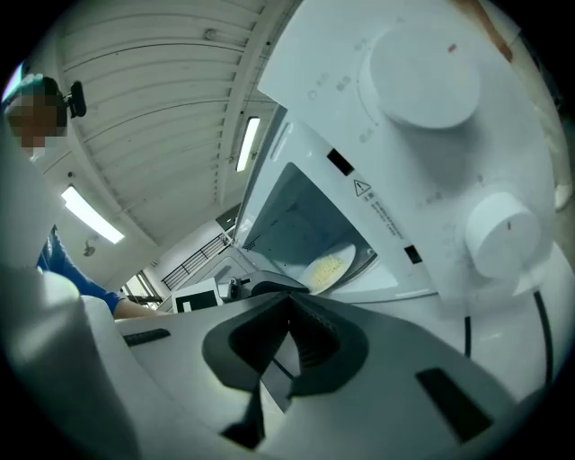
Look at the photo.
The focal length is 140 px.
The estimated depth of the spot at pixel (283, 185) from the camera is sixteen centimetres.
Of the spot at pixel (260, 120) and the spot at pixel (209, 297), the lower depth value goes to the spot at pixel (209, 297).
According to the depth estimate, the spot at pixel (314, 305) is eight centimetres from the camera.
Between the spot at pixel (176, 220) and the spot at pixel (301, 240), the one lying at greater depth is the spot at pixel (176, 220).
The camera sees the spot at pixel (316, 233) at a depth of forty-eight centimetres.
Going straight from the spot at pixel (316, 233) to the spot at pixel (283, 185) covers thirty-five centimetres.
